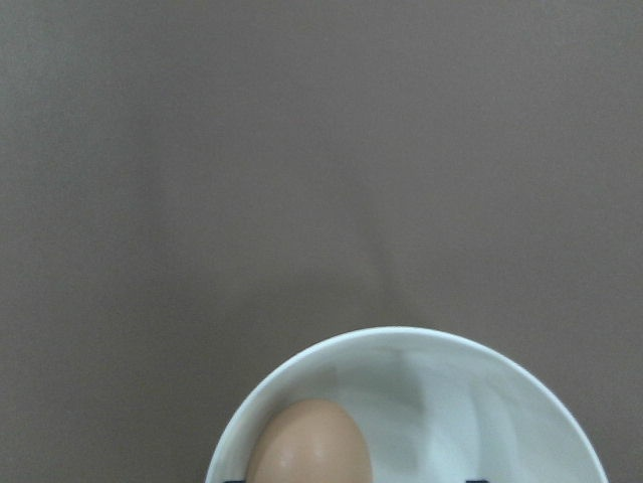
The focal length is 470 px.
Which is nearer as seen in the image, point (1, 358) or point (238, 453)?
point (238, 453)

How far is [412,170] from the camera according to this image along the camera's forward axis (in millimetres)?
192

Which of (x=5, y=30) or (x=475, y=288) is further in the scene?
(x=5, y=30)

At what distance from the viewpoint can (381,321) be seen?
18.6cm

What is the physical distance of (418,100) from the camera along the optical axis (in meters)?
0.195

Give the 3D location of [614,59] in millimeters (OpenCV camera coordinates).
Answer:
(119, -75, 189)

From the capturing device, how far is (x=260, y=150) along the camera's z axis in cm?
20.0

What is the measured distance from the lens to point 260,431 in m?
0.158

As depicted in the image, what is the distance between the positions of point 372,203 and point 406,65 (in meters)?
0.061

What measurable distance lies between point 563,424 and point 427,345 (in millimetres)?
43

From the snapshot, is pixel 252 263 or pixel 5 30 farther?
pixel 5 30

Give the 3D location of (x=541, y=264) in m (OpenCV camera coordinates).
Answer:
(0.086, 0.008, 0.183)

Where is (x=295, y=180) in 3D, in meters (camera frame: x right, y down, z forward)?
(-0.011, -0.027, 0.197)

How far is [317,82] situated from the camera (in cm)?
20.1

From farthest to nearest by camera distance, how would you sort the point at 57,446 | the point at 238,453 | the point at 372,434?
the point at 57,446 → the point at 372,434 → the point at 238,453

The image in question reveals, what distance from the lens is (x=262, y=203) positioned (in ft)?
0.647

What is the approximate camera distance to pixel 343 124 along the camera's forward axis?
0.197 meters

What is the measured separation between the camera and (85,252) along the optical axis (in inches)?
8.00

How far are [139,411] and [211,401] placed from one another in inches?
1.22

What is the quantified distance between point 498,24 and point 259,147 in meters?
0.113

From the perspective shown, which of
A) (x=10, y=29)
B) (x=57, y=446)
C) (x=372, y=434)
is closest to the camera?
(x=372, y=434)

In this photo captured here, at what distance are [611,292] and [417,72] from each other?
0.381 feet

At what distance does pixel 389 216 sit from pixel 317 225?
3.0 cm
